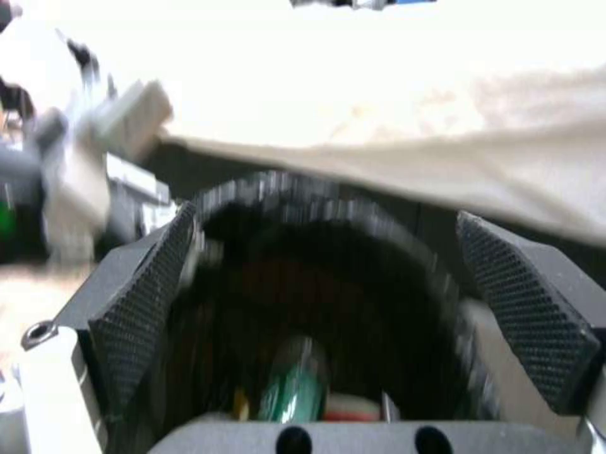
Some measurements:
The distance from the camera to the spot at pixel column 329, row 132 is 535 mm.
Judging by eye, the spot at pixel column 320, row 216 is 241 mm from the camera.
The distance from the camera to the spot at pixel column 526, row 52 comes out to 412 mm.
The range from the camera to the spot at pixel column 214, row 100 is 602 mm.
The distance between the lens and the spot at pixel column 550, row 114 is 420 mm.
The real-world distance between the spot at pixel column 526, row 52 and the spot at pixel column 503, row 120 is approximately 69 mm.
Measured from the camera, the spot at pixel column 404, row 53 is 480 mm away.
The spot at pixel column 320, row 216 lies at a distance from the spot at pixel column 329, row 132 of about 317 mm.
